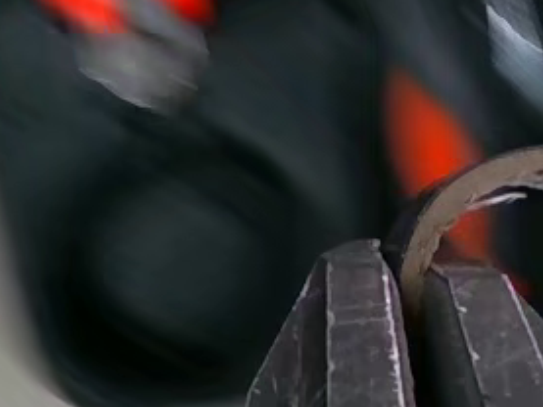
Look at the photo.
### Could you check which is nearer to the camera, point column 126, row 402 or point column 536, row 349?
Point column 536, row 349.

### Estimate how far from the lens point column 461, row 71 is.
170 mm.

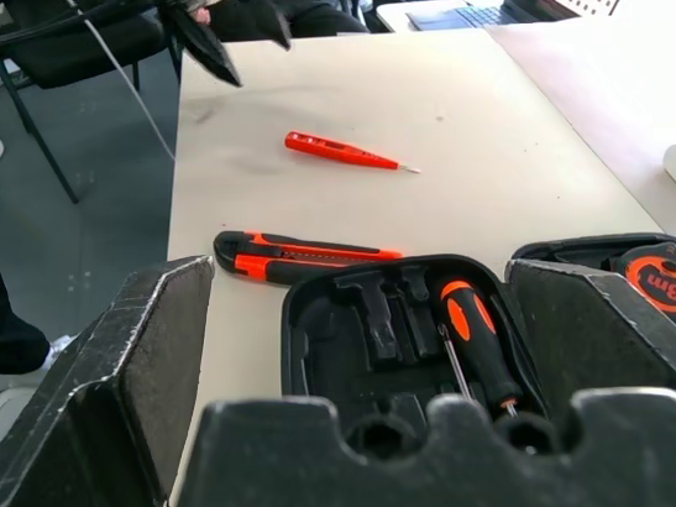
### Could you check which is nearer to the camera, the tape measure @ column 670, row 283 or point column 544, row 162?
The tape measure @ column 670, row 283.

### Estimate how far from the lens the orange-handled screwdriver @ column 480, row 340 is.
281 mm.

